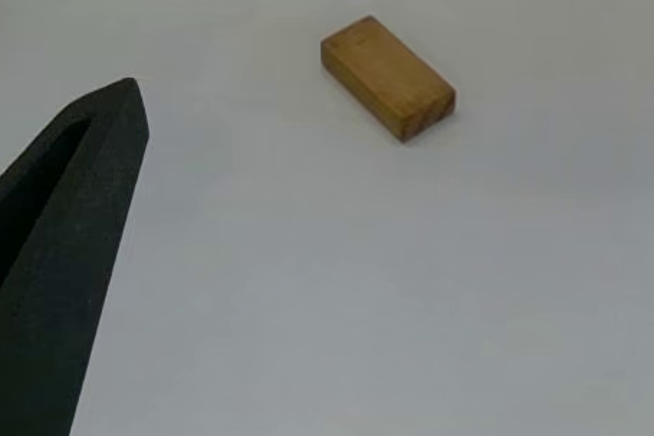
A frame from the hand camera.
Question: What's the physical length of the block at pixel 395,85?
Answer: It's about 6.0 centimetres long.

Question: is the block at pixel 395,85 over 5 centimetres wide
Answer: nope

